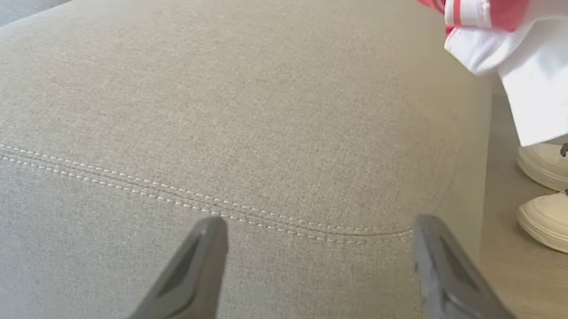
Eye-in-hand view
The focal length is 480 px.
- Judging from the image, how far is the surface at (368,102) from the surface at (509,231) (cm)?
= 55.9
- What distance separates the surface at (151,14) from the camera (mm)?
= 531
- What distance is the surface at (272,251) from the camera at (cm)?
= 31.2
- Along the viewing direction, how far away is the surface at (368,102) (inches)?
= 15.3
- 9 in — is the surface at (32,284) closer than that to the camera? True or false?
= False.
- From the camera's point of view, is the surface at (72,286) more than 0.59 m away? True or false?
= False.
